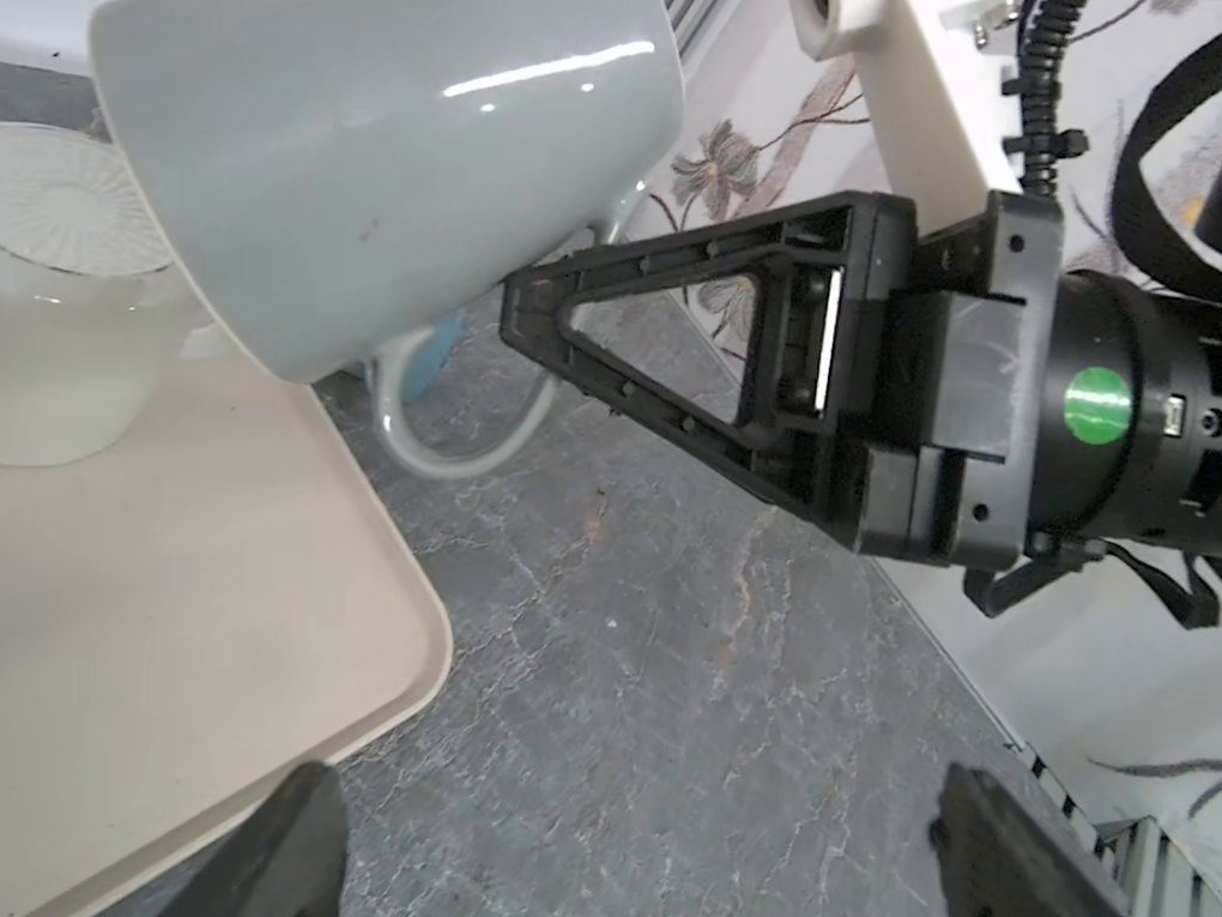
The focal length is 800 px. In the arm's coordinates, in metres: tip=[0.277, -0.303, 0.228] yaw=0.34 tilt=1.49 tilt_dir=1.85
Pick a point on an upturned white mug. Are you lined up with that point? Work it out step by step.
Upturned white mug: at (20, 305)
Going straight down, the gripper lands: below the picture
Error right in the picture ~ -0.138 m
Error up in the picture ~ 0.162 m
Picture right, in the arm's axes = (cos(yaw), sin(yaw)) = (cos(0.34), sin(0.34)) = (0.943, 0.333)
Picture up, in the arm's axes = (-sin(yaw), cos(yaw)) = (-0.333, 0.943)
Move = error right * picture right + error up * picture up = -0.138 * (0.943, 0.333) + 0.162 * (-0.333, 0.943) = (-0.184, 0.107) m
Target = tip + move = (0.277, -0.303) + (-0.184, 0.107) = (0.093, -0.196) m
Length of the move = sqrt((-0.184)**2 + 0.107**2) = 0.213 m
Lined up (within 0.02 m)? 0.213 >= 0.02, so no
